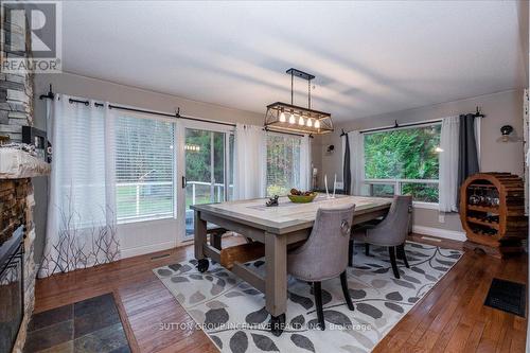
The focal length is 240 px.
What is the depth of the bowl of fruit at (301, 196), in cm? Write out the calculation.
Opposite edges: (288, 194), (314, 198)
Physical span ~ 32.2 cm
Apparent span = sqrt((314 - 288)**2 + (198 - 194)**2) = 26 px
Distance from the camera = focal length * physical span / apparent span = 240 * 32.2 / 26 = 297.2 cm
